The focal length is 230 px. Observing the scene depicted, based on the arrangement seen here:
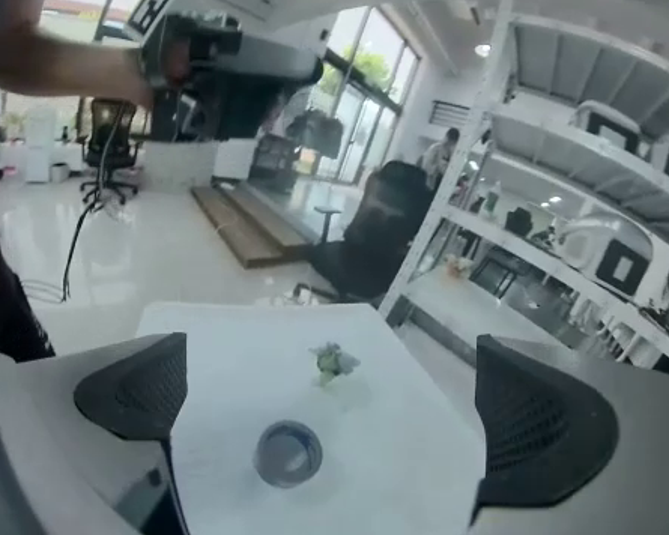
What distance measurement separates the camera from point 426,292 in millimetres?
951

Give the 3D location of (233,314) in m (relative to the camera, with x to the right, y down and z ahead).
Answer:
(-0.225, 0.111, 0.492)

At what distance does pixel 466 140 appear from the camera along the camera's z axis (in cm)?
67.3

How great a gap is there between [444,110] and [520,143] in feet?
16.974

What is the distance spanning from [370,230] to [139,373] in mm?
1487

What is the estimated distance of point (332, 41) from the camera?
2772mm

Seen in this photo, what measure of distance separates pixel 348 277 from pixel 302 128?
121.97 inches

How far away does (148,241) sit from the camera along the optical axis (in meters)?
1.516

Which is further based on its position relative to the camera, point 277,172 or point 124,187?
point 277,172

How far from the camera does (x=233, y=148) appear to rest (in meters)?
2.606

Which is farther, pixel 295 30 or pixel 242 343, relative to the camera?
pixel 295 30

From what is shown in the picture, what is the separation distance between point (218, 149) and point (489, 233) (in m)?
3.068

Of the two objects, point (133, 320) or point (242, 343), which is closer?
point (242, 343)

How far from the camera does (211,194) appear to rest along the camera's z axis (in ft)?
8.153

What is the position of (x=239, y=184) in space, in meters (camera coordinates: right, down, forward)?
(-1.358, -1.156, 2.928)

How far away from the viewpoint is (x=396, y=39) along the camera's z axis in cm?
341.2

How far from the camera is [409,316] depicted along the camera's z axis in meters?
1.599

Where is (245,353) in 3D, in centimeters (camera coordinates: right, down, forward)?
(-17.3, 17.5, 43.1)

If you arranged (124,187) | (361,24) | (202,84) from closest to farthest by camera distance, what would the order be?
(202,84) < (124,187) < (361,24)

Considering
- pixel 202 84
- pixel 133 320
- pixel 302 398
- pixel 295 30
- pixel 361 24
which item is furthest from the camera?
pixel 361 24

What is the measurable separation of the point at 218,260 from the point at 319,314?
1432mm

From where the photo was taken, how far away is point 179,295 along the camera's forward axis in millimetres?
1283

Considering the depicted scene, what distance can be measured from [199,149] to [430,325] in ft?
10.214
